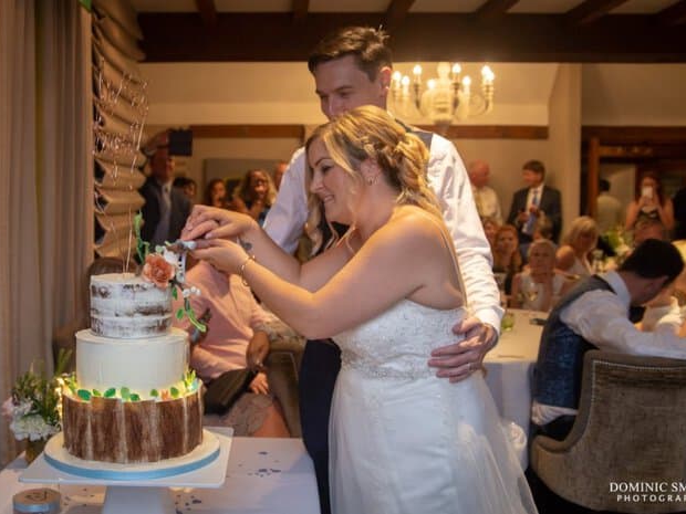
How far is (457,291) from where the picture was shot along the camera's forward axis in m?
1.91

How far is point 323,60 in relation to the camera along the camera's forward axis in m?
2.25

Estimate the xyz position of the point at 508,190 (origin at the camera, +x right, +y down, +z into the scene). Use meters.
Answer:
(1.87, -0.75, 9.27)

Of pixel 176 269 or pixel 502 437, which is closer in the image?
pixel 176 269

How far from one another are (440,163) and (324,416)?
2.56 ft

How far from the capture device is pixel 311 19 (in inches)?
195

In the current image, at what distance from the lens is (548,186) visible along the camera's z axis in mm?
9019

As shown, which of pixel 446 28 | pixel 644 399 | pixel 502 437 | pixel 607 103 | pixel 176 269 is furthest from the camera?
pixel 607 103

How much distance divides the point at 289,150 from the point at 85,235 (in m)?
5.51

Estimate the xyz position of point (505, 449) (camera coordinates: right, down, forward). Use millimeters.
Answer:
(403, 479, 2037)

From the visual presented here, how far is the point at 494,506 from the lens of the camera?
190 centimetres

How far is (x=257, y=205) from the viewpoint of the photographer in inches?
263

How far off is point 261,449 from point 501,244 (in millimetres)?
4002

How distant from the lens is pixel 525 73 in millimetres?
8869

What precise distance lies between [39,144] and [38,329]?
0.77m

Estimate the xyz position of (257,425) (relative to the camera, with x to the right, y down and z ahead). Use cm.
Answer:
(-34, 67, 325)

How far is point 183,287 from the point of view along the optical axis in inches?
68.2

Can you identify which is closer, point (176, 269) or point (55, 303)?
point (176, 269)

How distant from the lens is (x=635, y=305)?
338cm

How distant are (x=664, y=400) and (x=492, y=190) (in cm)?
636

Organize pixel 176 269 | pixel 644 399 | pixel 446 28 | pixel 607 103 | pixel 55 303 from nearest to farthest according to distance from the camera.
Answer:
pixel 176 269
pixel 644 399
pixel 55 303
pixel 446 28
pixel 607 103

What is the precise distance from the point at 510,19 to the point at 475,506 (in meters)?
3.84

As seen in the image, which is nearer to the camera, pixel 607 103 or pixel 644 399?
pixel 644 399
